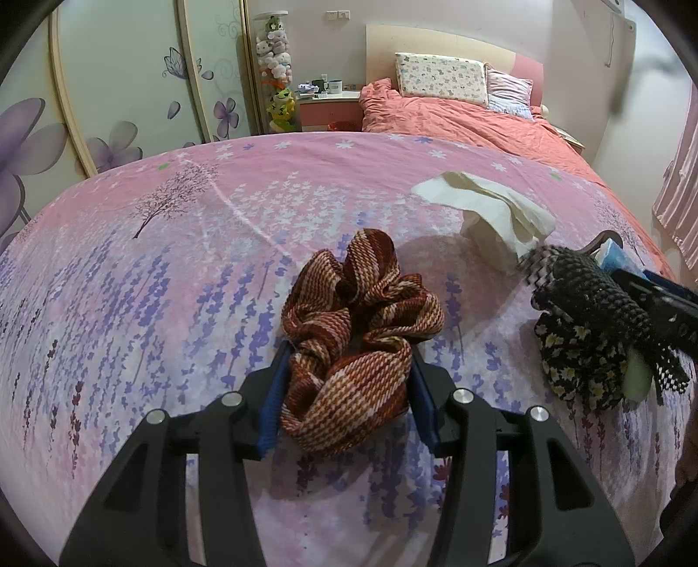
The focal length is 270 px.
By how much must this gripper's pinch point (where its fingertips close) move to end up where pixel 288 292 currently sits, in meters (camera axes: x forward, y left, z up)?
(0.026, 0.034, 0.031)

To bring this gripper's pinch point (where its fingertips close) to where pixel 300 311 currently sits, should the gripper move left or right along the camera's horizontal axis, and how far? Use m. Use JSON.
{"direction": "left", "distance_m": 0.021}

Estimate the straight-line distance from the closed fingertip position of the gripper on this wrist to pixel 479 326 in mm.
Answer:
77

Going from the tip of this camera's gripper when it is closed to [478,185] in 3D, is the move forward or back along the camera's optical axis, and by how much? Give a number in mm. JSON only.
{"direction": "forward", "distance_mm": 24}

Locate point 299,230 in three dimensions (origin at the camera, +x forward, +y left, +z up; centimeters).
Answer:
(19.1, 3.4, 4.0)

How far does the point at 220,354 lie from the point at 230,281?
51 mm

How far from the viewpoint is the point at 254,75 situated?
149.5 cm

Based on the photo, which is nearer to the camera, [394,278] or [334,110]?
[394,278]

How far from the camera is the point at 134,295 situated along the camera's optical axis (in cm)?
15.6

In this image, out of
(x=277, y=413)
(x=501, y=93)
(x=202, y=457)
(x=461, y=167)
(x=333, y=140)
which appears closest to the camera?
(x=202, y=457)

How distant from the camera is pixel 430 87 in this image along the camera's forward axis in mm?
1388

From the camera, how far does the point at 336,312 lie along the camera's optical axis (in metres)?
0.12

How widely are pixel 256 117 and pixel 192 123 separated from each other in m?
0.88

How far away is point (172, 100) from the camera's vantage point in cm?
84.9

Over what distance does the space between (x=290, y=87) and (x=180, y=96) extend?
3.153 feet

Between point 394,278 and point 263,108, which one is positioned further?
point 263,108

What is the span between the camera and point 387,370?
0.300 feet

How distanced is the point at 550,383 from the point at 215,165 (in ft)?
1.23

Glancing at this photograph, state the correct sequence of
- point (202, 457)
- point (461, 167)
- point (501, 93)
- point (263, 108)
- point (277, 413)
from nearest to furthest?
point (202, 457) → point (277, 413) → point (461, 167) → point (501, 93) → point (263, 108)

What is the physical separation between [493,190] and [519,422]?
14.3 cm

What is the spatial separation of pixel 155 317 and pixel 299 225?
0.405 ft

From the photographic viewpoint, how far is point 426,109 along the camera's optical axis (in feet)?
4.08

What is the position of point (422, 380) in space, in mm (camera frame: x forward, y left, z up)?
(87, -26, -33)

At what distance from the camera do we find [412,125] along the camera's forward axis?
104.6 cm

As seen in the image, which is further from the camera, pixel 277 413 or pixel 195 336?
pixel 195 336

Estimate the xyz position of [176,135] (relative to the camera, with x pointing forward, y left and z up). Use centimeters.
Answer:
(95.9, 82.5, 72.5)

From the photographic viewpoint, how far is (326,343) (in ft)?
0.35
